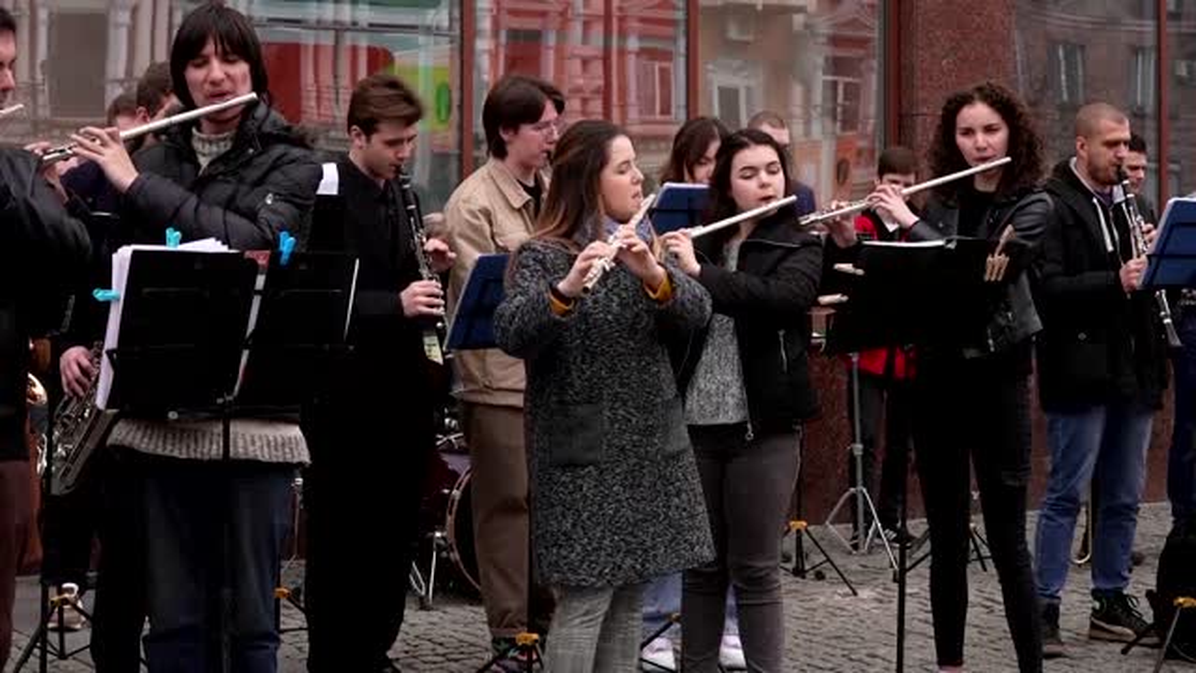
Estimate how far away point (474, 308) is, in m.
6.516
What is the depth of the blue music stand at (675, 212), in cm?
727.3
